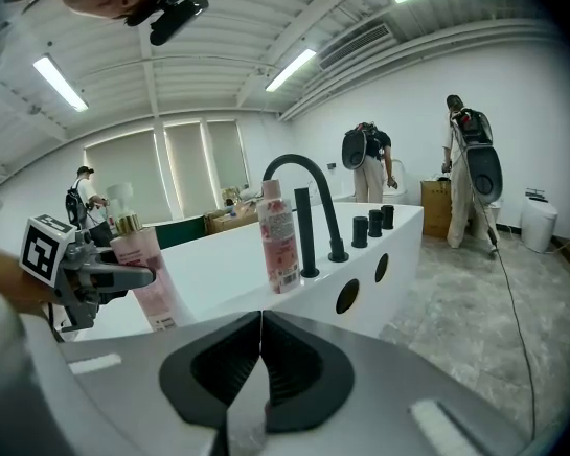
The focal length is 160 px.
Prompt: The spot at pixel (x=246, y=171) closer than 20 feet to the lens? Answer yes or no.
Response: Yes.

Prompt: How far is the black curved faucet @ (x=328, y=209) from me, looking through this camera? Reply in plain English.
Response: I'd estimate 1.1 feet.

Prompt: 3 feet: is the spot at pixel (x=356, y=267) farther than that from the camera? Answer yes or no.
Response: No.

Prompt: Camera distance of the spot at pixel (x=249, y=206)? Reply in plain English.
Response: It's about 6.8 feet away.

